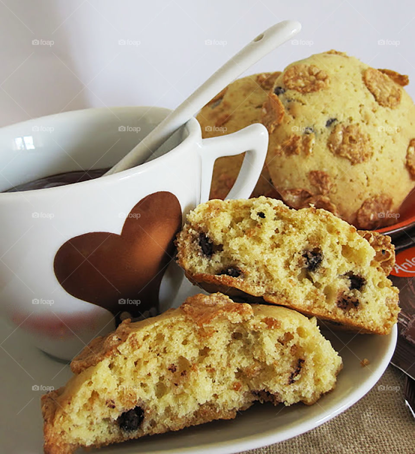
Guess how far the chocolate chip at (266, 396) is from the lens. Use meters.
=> I'd say 0.224 m.
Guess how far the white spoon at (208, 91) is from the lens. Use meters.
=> I'd say 0.248 m.
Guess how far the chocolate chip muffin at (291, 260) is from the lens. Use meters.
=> I'd say 0.241 m.
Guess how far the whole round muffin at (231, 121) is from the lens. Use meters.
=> I'd say 0.327 m.
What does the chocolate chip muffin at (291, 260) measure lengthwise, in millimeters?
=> Around 73 mm, longest side.
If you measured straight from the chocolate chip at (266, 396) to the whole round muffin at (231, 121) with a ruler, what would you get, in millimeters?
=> I'd say 143 mm.
